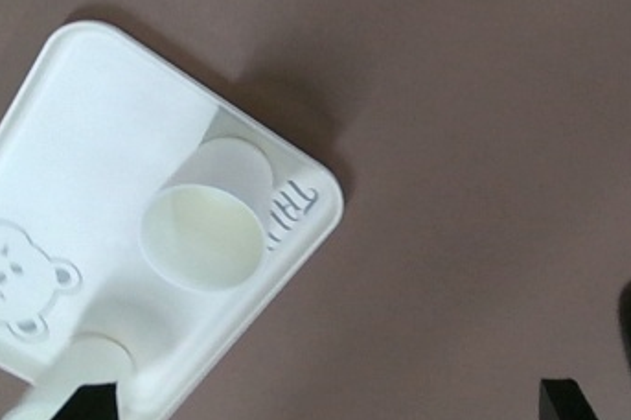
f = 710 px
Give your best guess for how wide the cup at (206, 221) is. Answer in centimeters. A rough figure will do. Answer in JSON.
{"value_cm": 7}
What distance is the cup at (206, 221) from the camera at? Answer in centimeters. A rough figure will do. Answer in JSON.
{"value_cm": 43}
